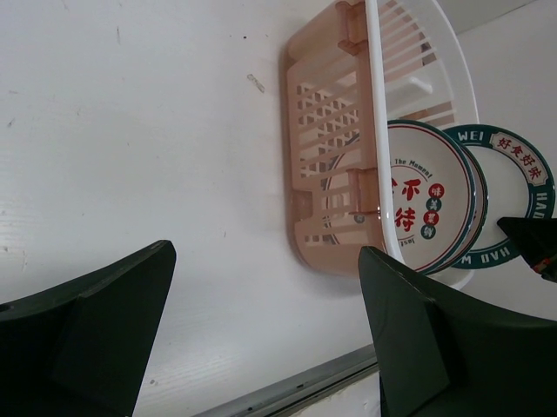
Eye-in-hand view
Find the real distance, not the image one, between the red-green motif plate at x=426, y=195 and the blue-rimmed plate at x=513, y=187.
about 13.1 cm
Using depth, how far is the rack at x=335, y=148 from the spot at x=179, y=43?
about 20.5 cm
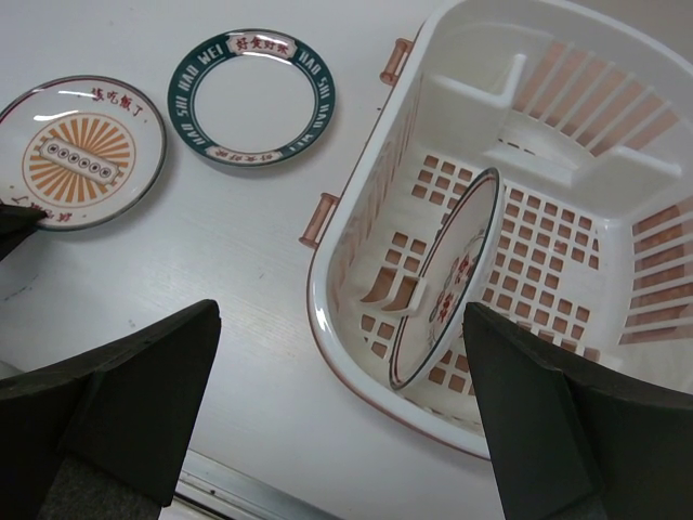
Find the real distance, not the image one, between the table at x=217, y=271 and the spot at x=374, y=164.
about 22.8 cm
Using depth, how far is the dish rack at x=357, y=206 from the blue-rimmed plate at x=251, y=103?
about 27.7 cm
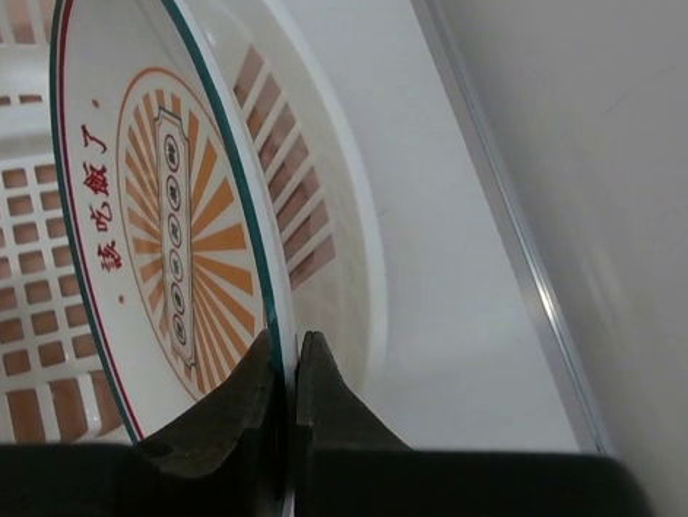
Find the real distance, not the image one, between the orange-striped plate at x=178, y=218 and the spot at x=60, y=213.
about 25.4 cm
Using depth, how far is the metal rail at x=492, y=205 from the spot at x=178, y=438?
about 52.1 cm
